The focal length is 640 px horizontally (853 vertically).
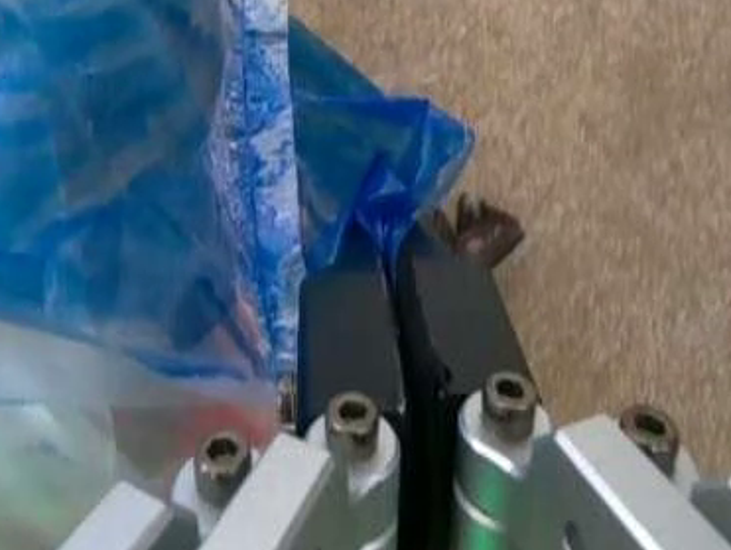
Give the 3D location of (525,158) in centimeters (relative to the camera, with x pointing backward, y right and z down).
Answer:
(-34.6, 8.4, -4.6)

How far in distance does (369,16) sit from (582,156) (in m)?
0.147

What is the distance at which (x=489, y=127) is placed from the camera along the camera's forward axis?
358mm

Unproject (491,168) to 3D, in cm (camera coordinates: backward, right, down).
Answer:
(-35.0, 6.7, -4.3)

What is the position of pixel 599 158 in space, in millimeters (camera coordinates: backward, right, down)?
(-335, 119, -45)

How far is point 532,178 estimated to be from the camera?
34.3 centimetres

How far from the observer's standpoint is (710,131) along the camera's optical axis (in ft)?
1.064

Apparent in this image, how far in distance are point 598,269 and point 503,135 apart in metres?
0.075

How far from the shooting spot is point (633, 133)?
0.335 metres

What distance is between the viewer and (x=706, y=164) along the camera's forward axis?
0.321m

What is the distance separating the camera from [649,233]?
1.045ft

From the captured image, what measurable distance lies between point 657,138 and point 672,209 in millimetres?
30

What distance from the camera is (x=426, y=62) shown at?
380mm

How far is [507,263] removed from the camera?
0.334 m

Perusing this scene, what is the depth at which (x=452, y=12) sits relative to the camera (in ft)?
1.261
